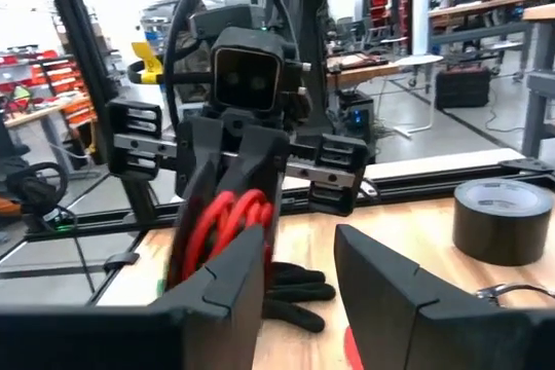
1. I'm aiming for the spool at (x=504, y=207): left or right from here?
right
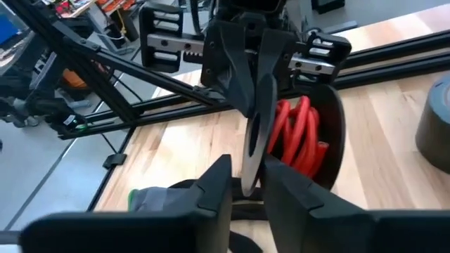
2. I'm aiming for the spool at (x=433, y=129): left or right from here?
right
